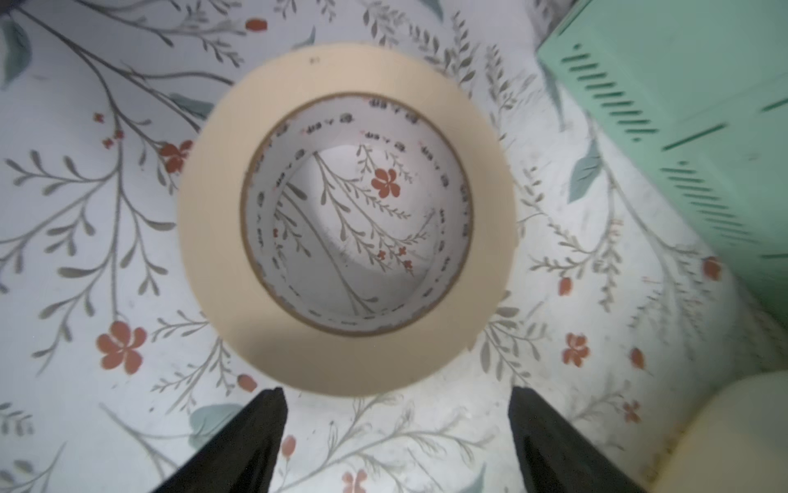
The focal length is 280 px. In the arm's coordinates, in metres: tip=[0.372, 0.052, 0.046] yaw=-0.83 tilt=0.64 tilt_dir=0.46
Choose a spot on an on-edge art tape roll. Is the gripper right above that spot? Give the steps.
On-edge art tape roll: at (294, 310)
Where the gripper would land: (393, 401)
Error right in the image ≈ -0.034 m
Error up in the image ≈ 0.030 m
Image right, in the arm's axes = (cos(yaw), sin(yaw)) = (cos(-0.83), sin(-0.83)) = (0.675, -0.738)
Image up, in the arm's axes = (-sin(yaw), cos(yaw)) = (0.738, 0.675)
Move = error right · image right + error up · image up = -0.034 · (0.675, -0.738) + 0.030 · (0.738, 0.675) = (-0.001, 0.045) m
New position = tip + move = (0.372, 0.052) + (-0.001, 0.045) = (0.371, 0.097) m
Distance to move = √((-0.001)² + 0.045²) = 0.045 m
Lined up (within 0.02 m)? 0.045 ≥ 0.02, so no
